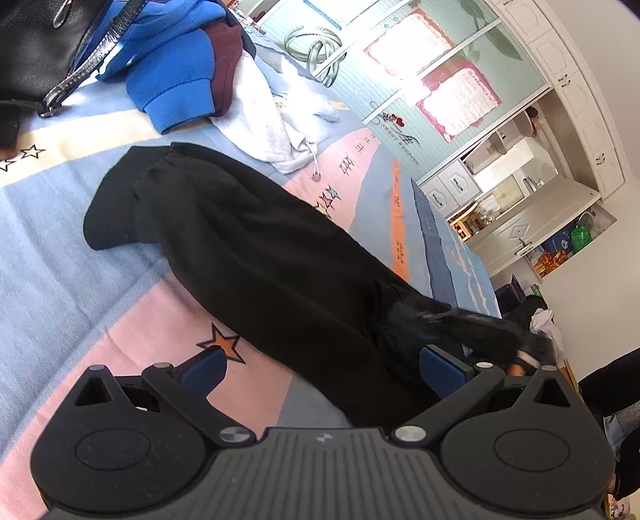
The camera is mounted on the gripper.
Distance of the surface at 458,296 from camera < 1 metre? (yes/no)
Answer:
yes
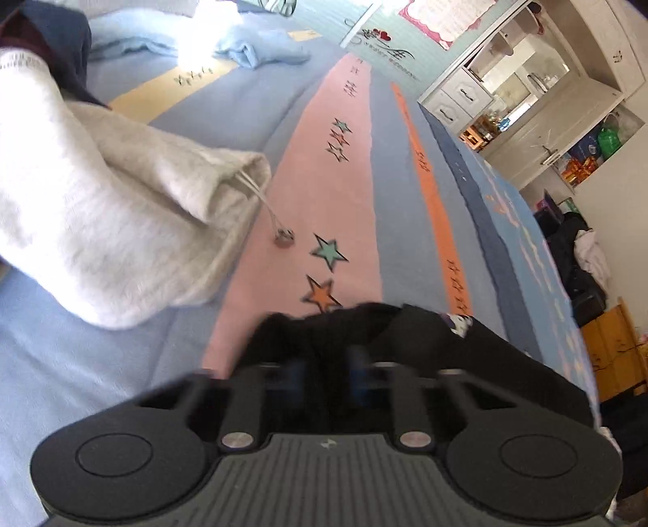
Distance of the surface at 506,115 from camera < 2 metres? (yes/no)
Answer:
no
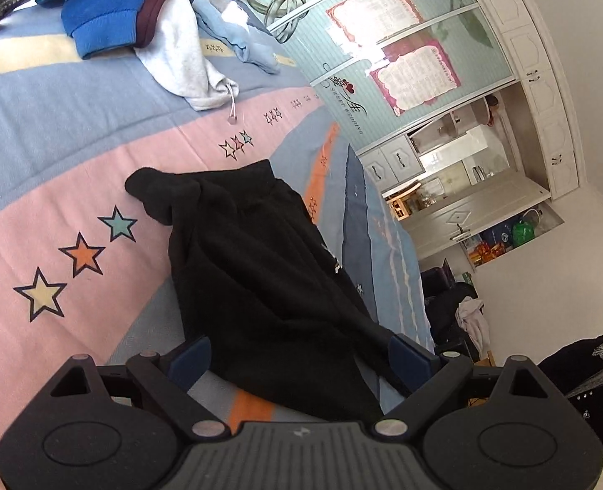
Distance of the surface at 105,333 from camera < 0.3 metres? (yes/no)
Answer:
yes
